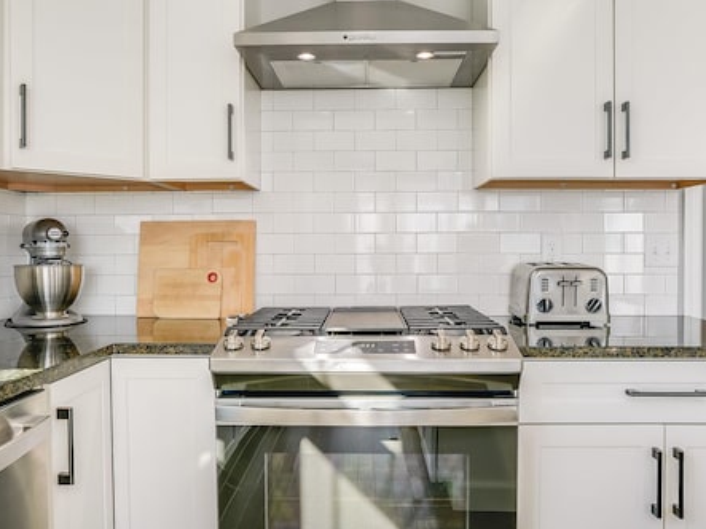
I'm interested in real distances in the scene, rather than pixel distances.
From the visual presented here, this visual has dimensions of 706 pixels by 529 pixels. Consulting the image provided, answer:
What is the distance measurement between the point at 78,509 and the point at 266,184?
1307 millimetres

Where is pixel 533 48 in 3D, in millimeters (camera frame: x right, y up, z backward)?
(601, 721, -1932)

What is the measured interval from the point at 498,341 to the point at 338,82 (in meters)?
1.17

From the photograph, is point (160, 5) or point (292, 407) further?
point (160, 5)

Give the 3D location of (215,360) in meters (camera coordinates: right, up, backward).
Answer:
(-0.37, -0.26, -1.54)

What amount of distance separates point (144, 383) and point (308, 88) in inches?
50.5

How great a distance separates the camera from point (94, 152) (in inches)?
72.4

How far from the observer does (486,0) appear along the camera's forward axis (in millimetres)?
1971

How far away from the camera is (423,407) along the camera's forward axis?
156cm

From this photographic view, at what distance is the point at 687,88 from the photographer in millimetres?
1926

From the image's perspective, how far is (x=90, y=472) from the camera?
1564mm

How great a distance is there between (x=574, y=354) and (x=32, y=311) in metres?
1.80

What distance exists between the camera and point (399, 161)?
2304 millimetres

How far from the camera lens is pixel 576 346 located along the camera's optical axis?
5.46 feet

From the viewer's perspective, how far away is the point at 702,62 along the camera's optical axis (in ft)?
6.30

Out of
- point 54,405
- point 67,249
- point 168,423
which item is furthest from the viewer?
point 67,249

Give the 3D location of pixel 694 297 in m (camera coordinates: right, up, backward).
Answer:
(1.33, -0.13, -2.26)

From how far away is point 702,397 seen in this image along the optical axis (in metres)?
1.62

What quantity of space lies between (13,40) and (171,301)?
1.03 metres

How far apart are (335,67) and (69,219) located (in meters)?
1.24

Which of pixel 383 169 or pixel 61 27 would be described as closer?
pixel 61 27

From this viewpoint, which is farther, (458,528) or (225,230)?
(225,230)

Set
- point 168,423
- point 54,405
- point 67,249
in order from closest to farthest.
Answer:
1. point 54,405
2. point 168,423
3. point 67,249
